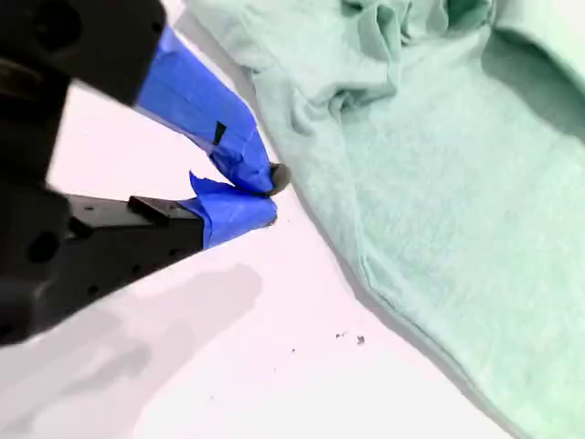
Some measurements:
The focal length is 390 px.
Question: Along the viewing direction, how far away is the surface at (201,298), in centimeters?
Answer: 16.4cm.

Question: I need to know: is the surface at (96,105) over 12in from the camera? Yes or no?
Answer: no

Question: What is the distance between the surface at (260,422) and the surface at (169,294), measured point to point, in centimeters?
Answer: About 6.5cm apart.

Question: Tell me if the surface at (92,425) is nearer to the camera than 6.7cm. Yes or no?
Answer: no

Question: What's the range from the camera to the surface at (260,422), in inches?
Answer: Estimated at 5.5in.

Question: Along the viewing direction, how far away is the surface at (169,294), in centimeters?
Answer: About 16.5cm.

